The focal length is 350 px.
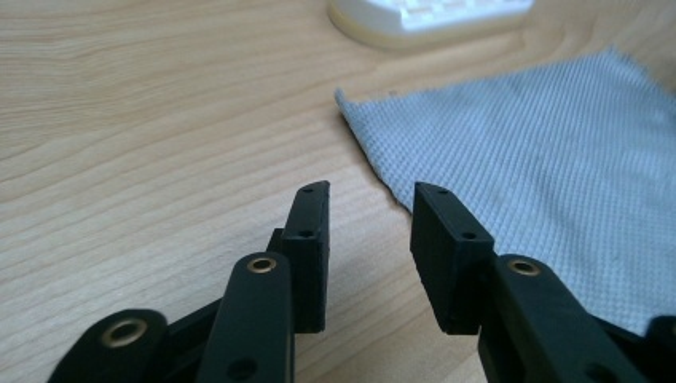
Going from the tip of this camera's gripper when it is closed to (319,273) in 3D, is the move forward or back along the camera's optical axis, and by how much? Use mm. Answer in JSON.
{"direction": "back", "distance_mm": 36}

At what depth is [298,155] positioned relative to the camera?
0.16 metres

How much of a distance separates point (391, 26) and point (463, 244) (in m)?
0.16

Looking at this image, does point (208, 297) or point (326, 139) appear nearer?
point (208, 297)

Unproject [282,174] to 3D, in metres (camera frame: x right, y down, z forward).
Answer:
(-0.024, -0.008, 0.152)

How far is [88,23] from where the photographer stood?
179mm

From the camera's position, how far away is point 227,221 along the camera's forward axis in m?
0.14

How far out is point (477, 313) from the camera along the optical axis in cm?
7.7

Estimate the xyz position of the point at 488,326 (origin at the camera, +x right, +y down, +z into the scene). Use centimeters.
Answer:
(3.1, 2.8, 7.1)

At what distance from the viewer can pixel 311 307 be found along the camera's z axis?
0.08 m

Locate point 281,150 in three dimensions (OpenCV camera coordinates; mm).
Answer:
(-26, -19, 158)

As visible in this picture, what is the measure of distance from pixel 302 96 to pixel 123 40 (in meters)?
0.10

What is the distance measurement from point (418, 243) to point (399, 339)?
0.05 m

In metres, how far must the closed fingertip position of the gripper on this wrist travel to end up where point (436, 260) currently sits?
0.03

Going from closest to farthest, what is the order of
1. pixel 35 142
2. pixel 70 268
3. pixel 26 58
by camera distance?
pixel 70 268 → pixel 35 142 → pixel 26 58

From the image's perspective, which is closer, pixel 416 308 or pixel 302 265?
pixel 302 265

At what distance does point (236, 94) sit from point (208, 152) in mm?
37

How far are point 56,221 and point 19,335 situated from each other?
39mm

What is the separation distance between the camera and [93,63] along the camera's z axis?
0.17m

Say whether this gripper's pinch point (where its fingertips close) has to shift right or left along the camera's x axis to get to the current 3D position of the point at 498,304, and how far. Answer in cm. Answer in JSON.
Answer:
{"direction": "right", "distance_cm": 2.1}

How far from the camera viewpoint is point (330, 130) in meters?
0.17

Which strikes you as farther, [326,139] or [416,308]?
[326,139]

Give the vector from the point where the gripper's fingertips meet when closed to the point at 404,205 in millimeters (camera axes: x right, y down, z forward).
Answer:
(20, -2, 41)

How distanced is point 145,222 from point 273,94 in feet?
0.28

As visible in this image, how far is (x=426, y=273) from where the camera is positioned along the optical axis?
0.298 feet

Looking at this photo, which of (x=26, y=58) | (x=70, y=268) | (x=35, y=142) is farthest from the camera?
(x=26, y=58)

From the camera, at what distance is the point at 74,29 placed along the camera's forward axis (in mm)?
175
